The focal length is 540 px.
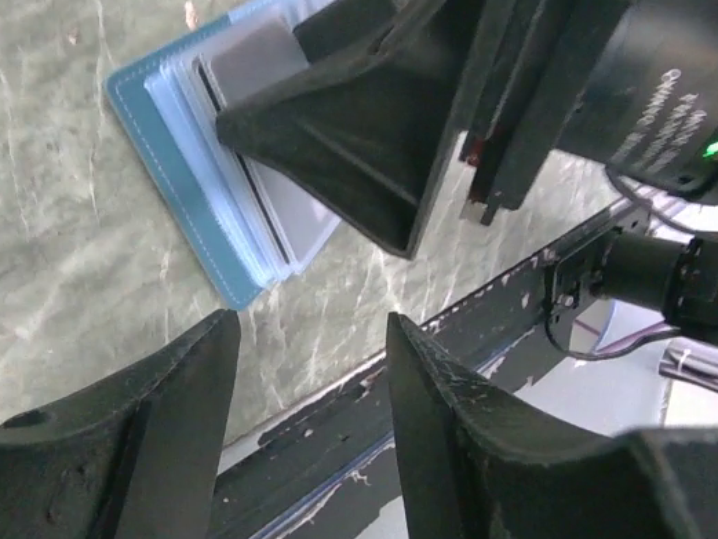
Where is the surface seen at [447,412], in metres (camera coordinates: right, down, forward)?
(0.014, 0.022, 0.086)

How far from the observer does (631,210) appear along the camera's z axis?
0.529 m

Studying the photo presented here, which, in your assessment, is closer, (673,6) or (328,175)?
(673,6)

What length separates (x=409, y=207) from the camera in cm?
15.9

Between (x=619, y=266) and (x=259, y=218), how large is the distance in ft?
1.221

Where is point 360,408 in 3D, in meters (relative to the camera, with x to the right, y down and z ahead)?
(0.001, 0.082, 0.320)

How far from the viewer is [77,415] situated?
0.071 metres

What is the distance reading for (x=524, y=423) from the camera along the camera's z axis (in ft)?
0.253

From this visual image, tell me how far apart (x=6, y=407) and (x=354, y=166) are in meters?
0.146

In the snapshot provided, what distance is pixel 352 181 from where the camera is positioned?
0.170 meters

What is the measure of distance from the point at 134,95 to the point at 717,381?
776 millimetres

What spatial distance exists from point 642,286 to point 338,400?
0.990 ft

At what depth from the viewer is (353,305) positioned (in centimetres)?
29.5

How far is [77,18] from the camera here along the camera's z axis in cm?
16.7

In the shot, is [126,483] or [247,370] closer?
[126,483]

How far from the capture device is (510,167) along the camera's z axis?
0.150 m

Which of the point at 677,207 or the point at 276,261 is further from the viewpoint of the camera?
the point at 677,207

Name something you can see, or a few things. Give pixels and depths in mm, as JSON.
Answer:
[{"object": "scuffed black metal rail", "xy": [499, 316], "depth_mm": 409}, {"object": "marbled grey-green table", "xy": [18, 212], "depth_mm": 169}, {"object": "slate-blue folding card holder", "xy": [170, 150], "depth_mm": 189}, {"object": "grey plastic credit card", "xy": [254, 61], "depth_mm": 193}]
